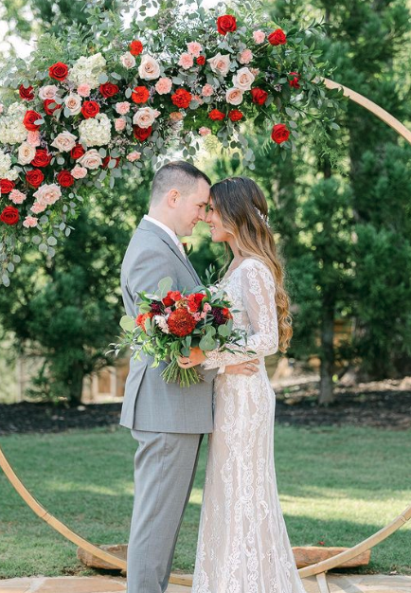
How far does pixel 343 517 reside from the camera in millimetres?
6375

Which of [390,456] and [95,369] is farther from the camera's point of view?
[95,369]

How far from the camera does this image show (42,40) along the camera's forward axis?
14.0ft

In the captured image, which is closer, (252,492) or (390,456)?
(252,492)

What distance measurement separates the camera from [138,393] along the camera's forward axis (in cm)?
387

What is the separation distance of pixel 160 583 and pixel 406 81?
10494 mm

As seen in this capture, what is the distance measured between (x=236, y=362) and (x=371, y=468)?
457 centimetres

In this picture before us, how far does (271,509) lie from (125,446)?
5.17 m

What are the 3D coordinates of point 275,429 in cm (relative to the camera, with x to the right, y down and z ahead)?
(78, 149, 940)

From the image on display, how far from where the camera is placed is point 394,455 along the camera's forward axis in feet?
27.8

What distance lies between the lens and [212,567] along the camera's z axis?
13.3ft

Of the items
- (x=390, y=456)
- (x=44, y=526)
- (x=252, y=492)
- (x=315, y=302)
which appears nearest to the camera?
(x=252, y=492)

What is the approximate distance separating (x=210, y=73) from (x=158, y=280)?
1215mm

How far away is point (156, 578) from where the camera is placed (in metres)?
3.82

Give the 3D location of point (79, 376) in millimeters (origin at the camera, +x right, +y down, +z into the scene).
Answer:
(-1633, 1033, 10867)

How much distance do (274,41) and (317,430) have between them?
6.13 meters

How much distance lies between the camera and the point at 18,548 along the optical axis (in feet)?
17.9

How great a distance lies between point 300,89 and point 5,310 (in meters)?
6.89

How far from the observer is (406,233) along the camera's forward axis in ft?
34.3

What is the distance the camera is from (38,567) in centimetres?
505

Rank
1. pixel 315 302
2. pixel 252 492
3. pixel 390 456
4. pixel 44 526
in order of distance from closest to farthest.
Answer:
pixel 252 492 → pixel 44 526 → pixel 390 456 → pixel 315 302

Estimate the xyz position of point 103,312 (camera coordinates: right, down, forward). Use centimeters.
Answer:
(-129, 20, 1062)

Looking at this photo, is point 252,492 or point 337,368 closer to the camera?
point 252,492
